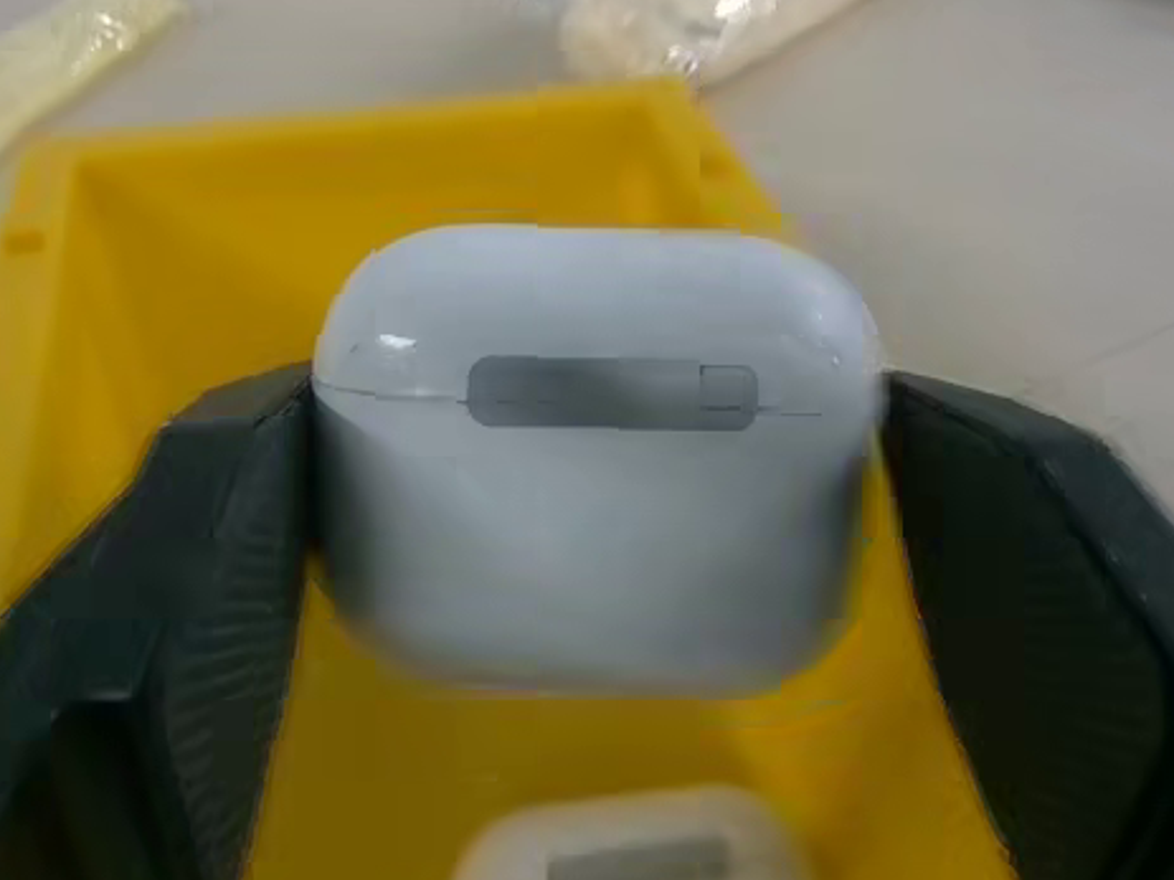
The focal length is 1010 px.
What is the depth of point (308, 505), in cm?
9.1
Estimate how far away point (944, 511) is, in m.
0.082
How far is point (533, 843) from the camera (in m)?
0.142
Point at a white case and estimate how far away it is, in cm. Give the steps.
Pixel: (594, 447)
Opposite edges: (317, 451), (859, 470)
Size in the image = √((859 - 317)² + (470 - 451)²) = 542 px
Actual size ≈ 4.8 cm
Depth = focal length × actual size / size in the image = 1010 × 4.8 / 542 = 8.9 cm
